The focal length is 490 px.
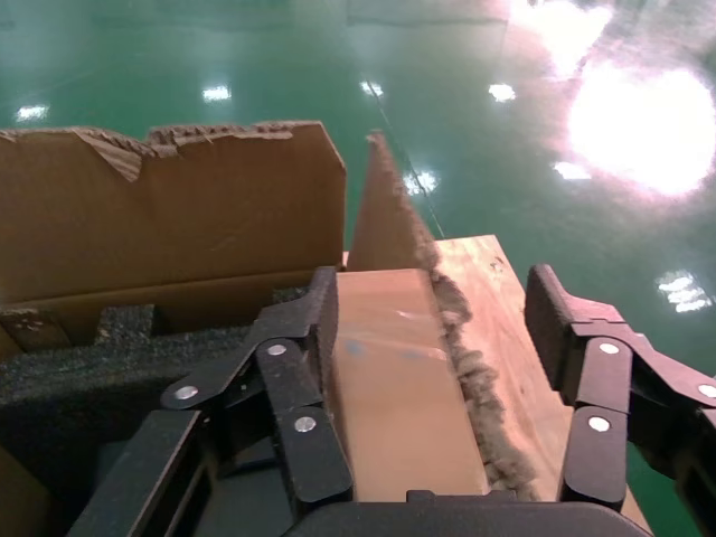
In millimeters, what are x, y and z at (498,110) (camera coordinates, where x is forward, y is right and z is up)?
(2098, 618, 696)

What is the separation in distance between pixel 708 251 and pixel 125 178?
1874 mm

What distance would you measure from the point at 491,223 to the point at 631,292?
49.6 cm

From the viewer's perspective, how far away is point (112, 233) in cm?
37.4

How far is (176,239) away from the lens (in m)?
0.39

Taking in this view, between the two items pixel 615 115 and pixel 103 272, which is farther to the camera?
pixel 615 115

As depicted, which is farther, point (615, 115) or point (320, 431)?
point (615, 115)

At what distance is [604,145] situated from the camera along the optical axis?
6.432 ft

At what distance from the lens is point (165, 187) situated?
35.6 cm

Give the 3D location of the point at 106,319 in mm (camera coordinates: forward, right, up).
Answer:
(406, -198, -41)

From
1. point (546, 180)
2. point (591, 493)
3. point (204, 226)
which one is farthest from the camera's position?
point (546, 180)

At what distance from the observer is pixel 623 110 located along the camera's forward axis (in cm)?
215.8

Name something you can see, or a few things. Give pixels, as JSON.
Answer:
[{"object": "box", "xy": [396, 380]}]

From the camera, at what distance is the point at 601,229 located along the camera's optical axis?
163.5 cm

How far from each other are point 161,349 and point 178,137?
0.16 m

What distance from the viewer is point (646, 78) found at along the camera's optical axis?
238.1 cm

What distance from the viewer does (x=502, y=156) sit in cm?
188.5

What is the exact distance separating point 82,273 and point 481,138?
179.7 cm
